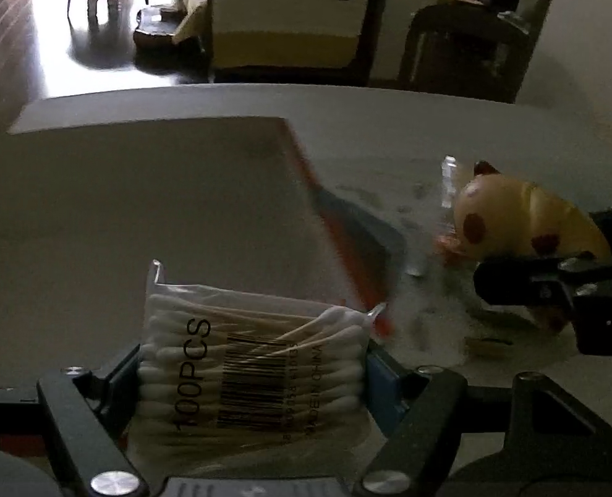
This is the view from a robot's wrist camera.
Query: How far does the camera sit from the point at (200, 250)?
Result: The camera is 36.8cm from the point at (200, 250).
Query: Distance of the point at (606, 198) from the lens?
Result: It's 57.8cm away.
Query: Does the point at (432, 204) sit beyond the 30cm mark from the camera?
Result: yes
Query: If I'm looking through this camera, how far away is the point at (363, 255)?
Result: I'd estimate 40.7cm.
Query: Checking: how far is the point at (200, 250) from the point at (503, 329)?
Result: That's roughly 26.7cm.
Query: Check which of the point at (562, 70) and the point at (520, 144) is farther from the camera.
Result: That's the point at (562, 70).
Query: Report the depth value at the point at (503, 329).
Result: 37.5cm, roughly.
